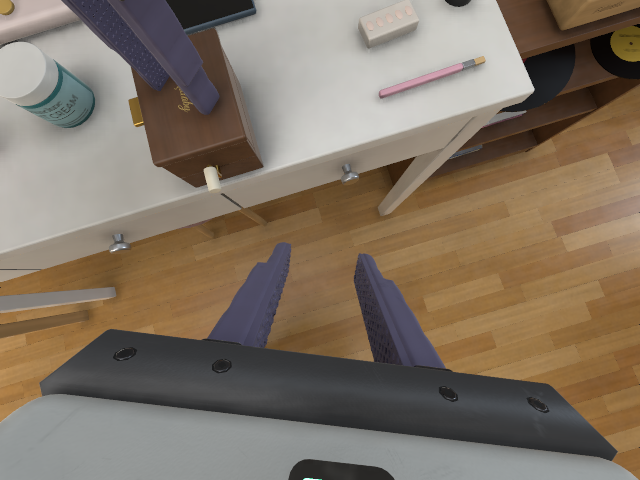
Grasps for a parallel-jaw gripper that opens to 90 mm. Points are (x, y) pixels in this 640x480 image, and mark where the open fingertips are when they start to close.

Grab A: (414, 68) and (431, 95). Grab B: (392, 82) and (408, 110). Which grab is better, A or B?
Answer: A

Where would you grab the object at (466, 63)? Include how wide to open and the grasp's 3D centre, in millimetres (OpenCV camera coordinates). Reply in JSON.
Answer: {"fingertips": [[427, 68], [436, 89]], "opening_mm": 30, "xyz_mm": [142, -204, 334]}

